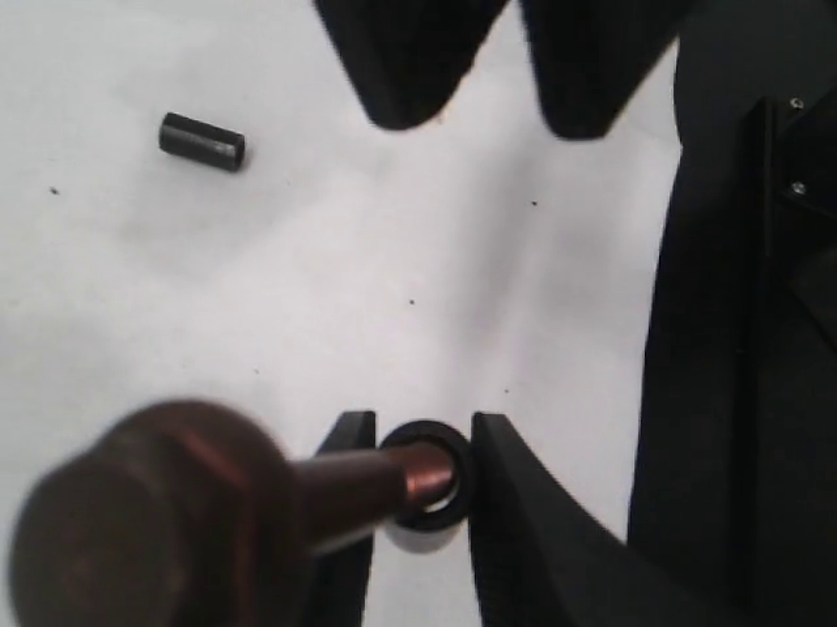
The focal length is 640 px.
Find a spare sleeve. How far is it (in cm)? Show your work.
Position in the image: (203, 139)
Endpoints: (196, 161), (208, 125)
Size in the image = sqrt((208 - 196)^2 + (161 - 125)^2) = 38 px
True size ≈ 1.6 cm
Depth = focal length * true size / size in the image = 640 * 1.6 / 38 = 26.9 cm
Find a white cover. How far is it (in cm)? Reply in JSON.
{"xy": [263, 289], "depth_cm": 26.7}
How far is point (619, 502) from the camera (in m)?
0.262
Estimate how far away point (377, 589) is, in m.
0.228
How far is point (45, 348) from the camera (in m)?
0.238
